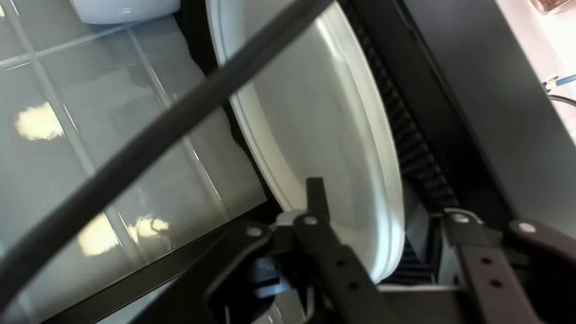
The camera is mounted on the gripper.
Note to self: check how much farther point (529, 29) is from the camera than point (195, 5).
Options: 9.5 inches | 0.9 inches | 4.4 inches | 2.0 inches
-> 9.5 inches
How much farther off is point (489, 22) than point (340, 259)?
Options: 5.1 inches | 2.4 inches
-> 2.4 inches
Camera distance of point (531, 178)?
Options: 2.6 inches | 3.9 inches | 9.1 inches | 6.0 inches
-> 6.0 inches
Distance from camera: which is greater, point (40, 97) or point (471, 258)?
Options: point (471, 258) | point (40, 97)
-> point (40, 97)
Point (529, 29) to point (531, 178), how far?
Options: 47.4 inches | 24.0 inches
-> 24.0 inches
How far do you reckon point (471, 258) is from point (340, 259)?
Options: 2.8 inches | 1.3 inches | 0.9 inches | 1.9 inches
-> 1.3 inches
